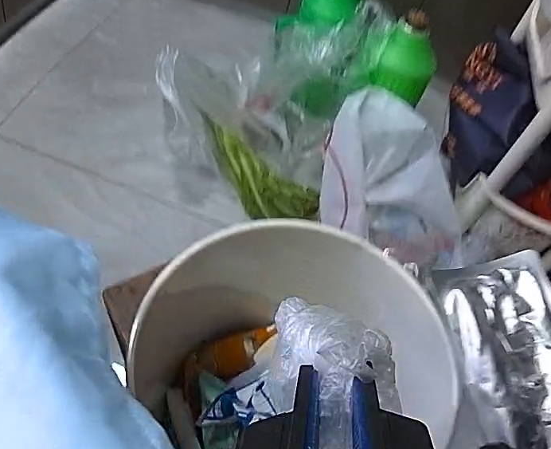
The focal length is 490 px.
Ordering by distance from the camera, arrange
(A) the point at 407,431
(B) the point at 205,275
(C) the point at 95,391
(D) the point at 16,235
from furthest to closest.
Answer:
(B) the point at 205,275
(D) the point at 16,235
(C) the point at 95,391
(A) the point at 407,431

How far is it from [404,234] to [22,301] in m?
0.77

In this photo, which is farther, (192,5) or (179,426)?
(192,5)

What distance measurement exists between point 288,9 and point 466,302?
1.15 m

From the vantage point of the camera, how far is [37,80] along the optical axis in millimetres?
993

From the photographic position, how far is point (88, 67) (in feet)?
3.40

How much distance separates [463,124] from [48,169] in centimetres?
76.9

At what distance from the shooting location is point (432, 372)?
0.950 ft

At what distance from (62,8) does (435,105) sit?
1025mm

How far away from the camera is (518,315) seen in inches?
7.02

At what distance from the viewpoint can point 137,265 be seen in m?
0.80

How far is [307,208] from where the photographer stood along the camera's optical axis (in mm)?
847

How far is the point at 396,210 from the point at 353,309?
47.3 centimetres

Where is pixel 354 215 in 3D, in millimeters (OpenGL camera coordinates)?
(122, 14, -753)

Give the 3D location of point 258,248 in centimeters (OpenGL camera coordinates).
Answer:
(-1.1, -1.6, -32.4)

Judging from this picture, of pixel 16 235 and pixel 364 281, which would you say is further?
pixel 364 281

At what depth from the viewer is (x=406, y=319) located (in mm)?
316

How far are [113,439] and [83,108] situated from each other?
0.95m

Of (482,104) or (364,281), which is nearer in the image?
(364,281)

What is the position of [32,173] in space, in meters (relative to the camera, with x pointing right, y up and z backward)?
(-0.472, 0.105, -0.861)

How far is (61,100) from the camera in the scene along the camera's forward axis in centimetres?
96.9

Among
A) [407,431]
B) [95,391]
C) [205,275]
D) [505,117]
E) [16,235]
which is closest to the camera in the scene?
[407,431]

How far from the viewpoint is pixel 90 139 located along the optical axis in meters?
0.93
